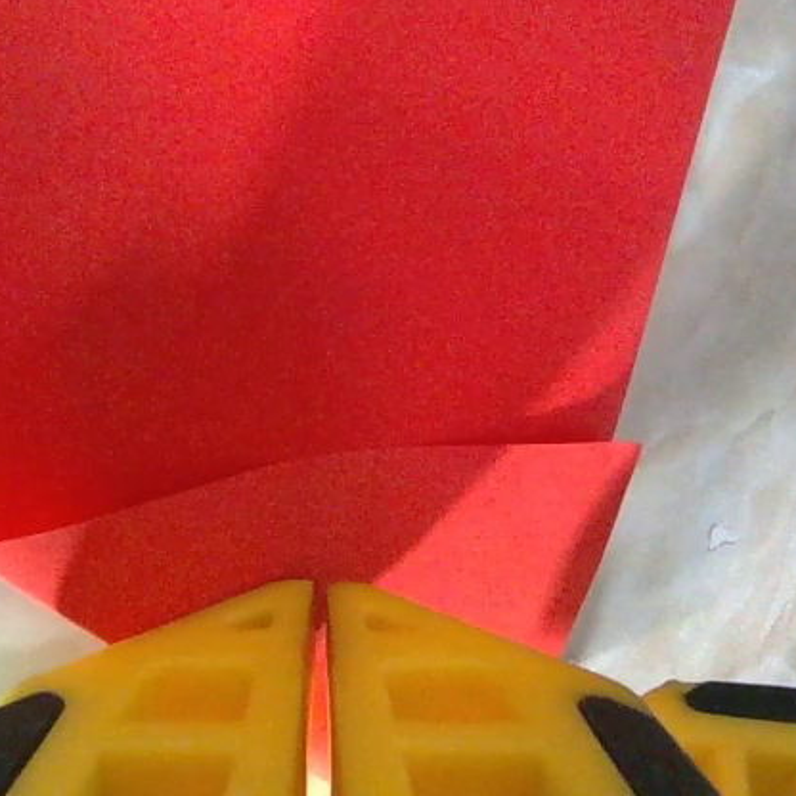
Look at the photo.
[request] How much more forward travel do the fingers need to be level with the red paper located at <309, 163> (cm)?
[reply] 0.6
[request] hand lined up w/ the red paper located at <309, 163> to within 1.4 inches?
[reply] No.
